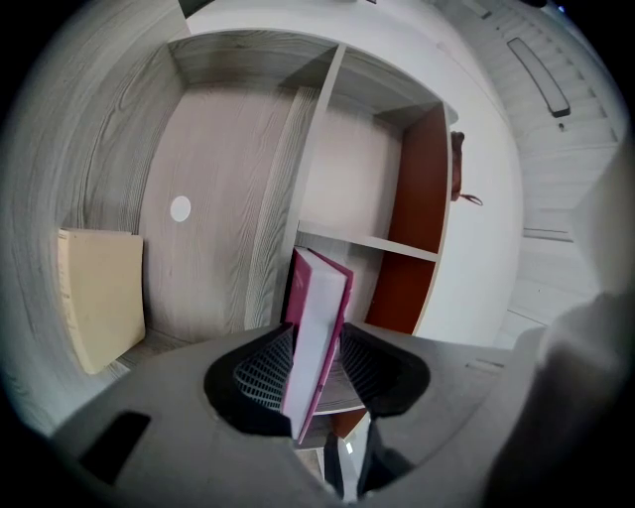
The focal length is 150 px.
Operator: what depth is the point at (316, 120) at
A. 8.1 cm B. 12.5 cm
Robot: B
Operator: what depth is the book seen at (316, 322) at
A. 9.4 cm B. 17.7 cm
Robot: A
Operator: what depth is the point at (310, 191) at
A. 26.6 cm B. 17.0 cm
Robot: A
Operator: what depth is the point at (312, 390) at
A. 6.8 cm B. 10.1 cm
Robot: B
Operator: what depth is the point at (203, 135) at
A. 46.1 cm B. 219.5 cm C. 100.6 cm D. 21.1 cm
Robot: D
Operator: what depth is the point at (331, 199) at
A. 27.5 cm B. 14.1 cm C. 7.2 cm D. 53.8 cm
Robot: A
